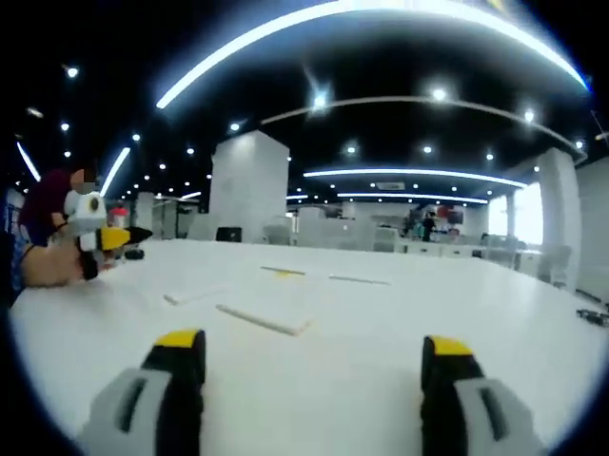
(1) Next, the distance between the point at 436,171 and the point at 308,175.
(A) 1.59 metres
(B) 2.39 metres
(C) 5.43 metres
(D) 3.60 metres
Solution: D
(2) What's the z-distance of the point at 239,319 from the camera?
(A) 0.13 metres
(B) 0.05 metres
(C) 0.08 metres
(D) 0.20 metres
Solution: D
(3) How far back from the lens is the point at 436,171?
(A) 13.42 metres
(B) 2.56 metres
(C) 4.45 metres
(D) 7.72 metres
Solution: C
